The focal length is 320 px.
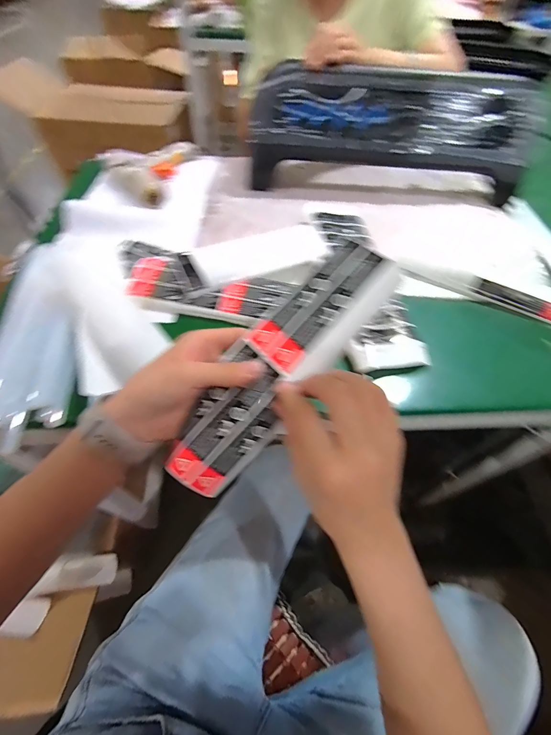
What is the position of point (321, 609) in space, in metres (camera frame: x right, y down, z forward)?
(0.084, 0.447, 0.600)

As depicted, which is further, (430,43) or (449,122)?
(430,43)

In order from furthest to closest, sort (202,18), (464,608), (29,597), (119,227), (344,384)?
(202,18)
(29,597)
(119,227)
(464,608)
(344,384)

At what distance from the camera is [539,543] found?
81.7cm

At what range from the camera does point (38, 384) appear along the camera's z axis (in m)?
0.36

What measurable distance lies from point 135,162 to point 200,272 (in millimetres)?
349

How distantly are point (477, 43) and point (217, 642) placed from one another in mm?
2184

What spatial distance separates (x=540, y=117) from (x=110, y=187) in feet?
2.43

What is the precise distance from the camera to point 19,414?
1.113 feet

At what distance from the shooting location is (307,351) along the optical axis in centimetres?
25.8

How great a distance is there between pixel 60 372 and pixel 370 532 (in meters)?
0.35

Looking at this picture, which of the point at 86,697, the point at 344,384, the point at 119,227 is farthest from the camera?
the point at 119,227

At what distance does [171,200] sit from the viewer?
0.58 metres

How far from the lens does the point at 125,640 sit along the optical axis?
0.40 metres

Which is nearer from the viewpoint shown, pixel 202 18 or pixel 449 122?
pixel 449 122

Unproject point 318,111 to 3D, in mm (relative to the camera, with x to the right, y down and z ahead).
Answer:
(71, -418, 531)

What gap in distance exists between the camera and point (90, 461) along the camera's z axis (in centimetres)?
24.9

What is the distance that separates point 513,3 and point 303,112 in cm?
209.2

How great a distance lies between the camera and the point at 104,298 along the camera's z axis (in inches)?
16.62

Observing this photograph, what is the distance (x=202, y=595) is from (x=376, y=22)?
3.599ft

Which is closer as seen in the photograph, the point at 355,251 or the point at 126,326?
the point at 355,251

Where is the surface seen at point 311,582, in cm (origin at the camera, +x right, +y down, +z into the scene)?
(10.1, 61.0, 92.4)

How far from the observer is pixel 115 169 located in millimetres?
605
